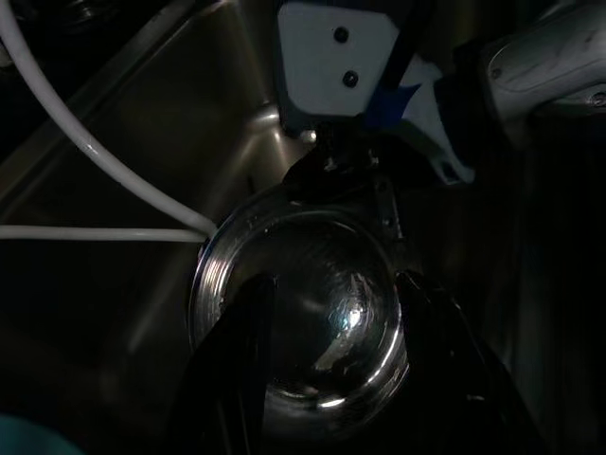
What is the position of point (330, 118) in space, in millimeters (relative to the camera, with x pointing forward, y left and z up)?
(144, -9, 40)

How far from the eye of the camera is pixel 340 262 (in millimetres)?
175

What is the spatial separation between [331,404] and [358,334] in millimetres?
29

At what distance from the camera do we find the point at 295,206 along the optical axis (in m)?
0.186

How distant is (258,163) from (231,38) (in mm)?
146

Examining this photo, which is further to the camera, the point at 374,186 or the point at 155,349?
the point at 155,349

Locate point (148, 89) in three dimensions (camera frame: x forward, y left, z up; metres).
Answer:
(0.362, 0.149, 0.129)

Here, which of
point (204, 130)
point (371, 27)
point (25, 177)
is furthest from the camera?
point (204, 130)

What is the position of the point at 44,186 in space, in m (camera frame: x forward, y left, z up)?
(0.297, 0.202, 0.031)

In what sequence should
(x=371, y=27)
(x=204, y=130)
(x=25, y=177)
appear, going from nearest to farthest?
(x=371, y=27)
(x=25, y=177)
(x=204, y=130)

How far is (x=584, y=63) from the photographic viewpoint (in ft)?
0.465

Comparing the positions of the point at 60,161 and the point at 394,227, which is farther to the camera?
the point at 60,161

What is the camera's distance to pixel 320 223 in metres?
0.183

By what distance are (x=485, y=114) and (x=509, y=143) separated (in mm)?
22

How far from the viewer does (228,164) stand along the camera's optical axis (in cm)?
46.9

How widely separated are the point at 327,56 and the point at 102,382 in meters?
0.326

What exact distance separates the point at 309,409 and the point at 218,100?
37.5 centimetres

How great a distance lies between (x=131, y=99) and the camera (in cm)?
35.1

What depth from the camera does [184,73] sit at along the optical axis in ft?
1.282

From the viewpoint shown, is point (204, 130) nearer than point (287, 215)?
No

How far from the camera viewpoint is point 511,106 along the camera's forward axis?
157 mm

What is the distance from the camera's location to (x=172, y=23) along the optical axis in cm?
38.8

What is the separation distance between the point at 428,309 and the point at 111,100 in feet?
1.137
